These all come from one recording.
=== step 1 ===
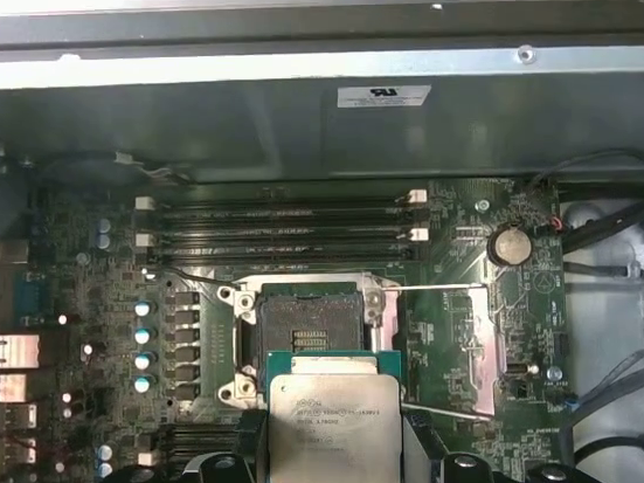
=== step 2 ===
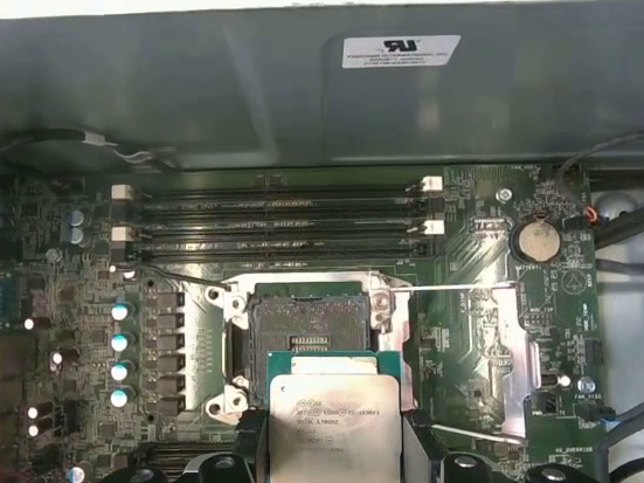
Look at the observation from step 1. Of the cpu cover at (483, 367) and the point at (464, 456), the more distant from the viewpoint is the cpu cover at (483, 367).
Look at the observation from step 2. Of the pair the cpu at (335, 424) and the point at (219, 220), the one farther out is the point at (219, 220).
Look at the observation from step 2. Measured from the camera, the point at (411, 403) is 21.7 centimeters away.
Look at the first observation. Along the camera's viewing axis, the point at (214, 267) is 26.0 centimeters out.
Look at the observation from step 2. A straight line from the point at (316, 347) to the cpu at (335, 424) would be 7.4 centimeters long.
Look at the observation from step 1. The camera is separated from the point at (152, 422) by 25.2 centimeters.
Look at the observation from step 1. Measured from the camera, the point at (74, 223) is 26.2 centimeters away.
